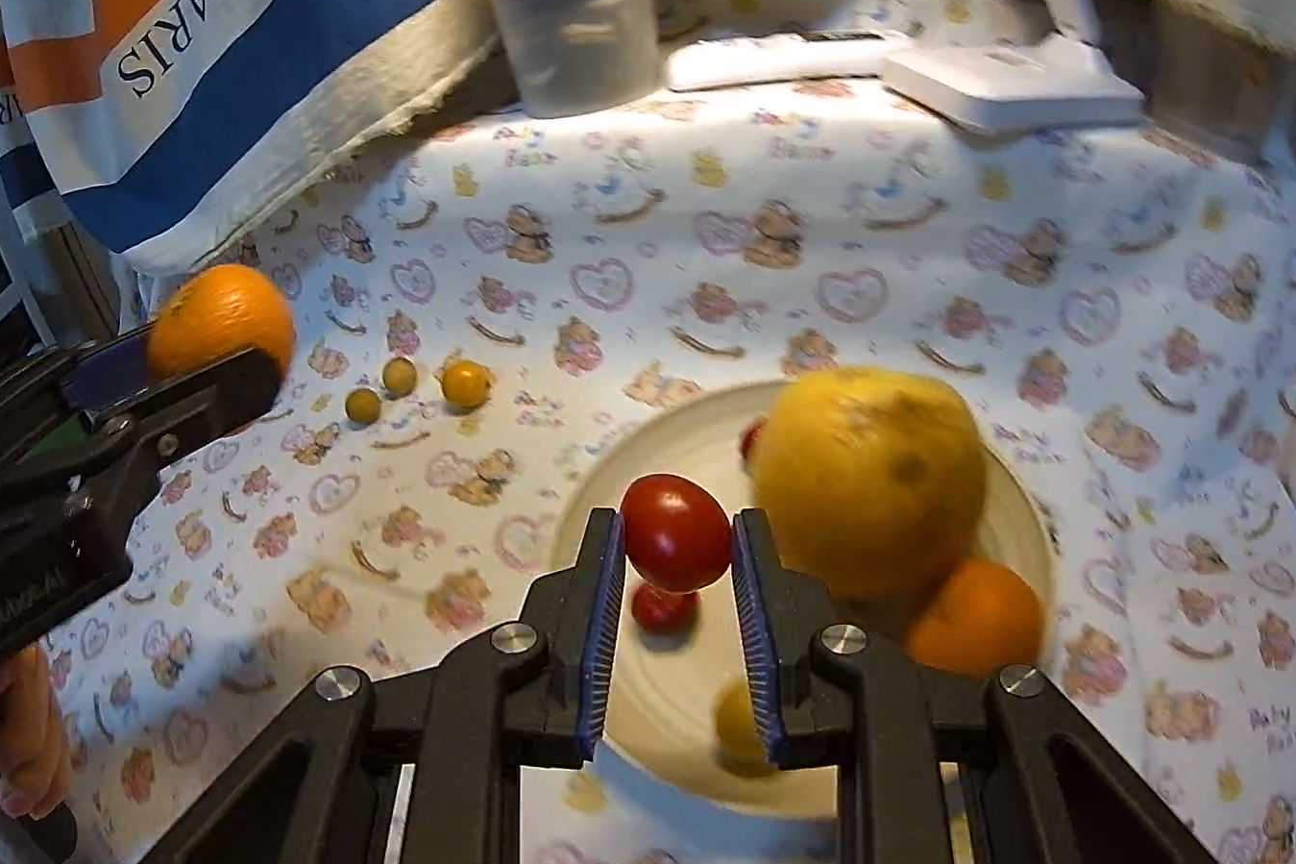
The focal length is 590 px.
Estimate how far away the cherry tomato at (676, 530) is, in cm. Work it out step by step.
Real size ≈ 2.6 cm
Opposite edges: (670, 474), (683, 592)
Apparent size = √((683 − 670)² + (592 − 474)²) = 119 px
Distance from the camera = focal length × real size ÷ apparent size = 590 × 2.6 ÷ 119 = 12.9 cm
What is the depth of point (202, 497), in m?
0.288
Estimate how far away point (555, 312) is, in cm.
33.3
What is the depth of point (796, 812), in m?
0.130
